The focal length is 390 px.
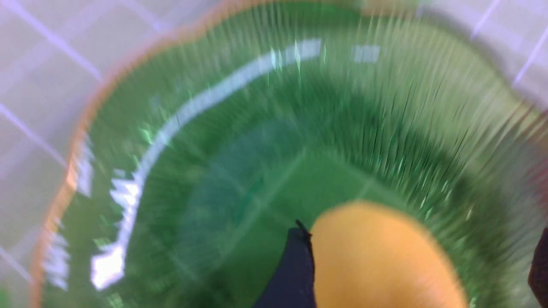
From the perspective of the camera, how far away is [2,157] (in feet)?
0.65

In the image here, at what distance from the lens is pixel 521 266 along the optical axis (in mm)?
216

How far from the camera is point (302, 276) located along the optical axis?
90mm

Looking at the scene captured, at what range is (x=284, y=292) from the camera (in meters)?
0.09
